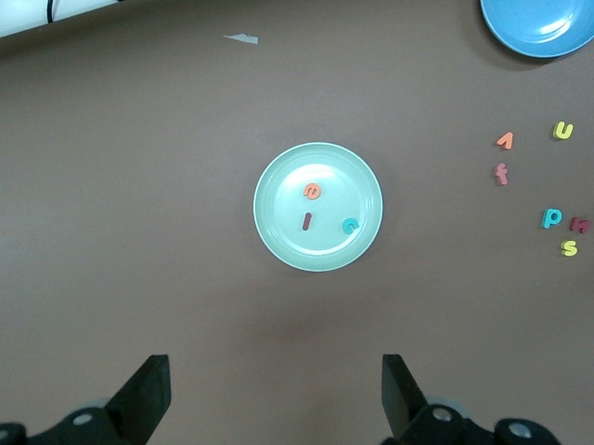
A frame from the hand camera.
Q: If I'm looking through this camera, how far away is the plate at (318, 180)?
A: 22 in
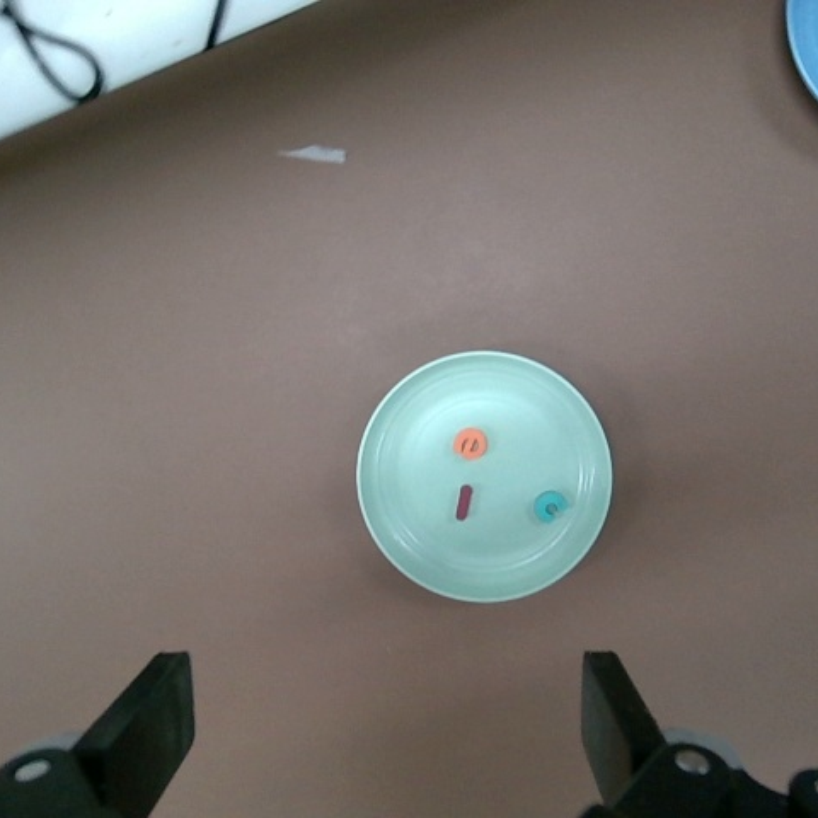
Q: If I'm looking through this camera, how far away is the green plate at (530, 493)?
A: 21 in
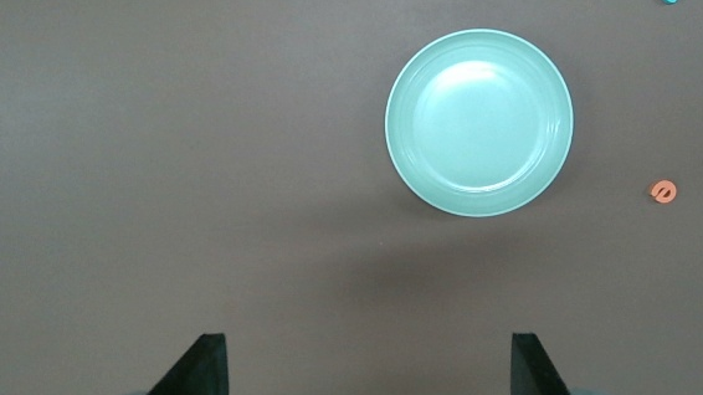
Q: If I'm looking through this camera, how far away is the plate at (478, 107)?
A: 21 in
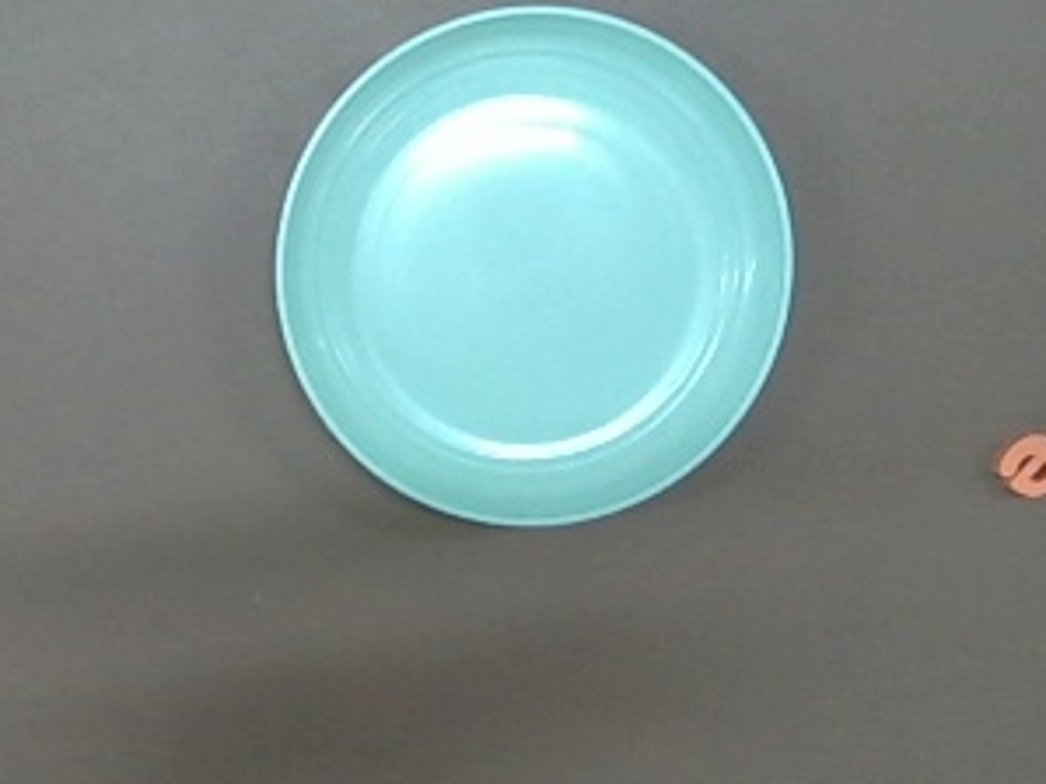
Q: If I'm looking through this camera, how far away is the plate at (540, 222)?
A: 21 in
